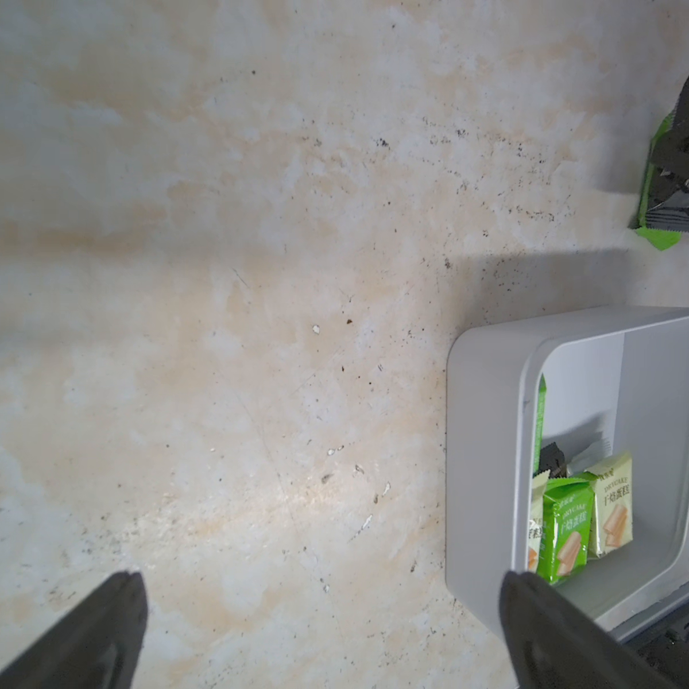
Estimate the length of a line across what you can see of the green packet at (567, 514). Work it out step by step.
Physical size ≈ 6.8 cm
Endpoints: (562, 579), (570, 477)
Size in the image = √((570 − 562)² + (579 − 477)²) = 102 px
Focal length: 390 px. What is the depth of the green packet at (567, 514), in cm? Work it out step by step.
Depth = focal length × physical size / size in the image = 390 × 6.8 / 102 = 26.0 cm
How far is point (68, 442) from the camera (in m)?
0.159
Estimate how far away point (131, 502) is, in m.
0.173
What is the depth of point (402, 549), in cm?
24.9
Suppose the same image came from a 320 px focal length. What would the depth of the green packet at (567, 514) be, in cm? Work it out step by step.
Depth = focal length × physical size / size in the image = 320 × 6.8 / 102 = 21.3 cm
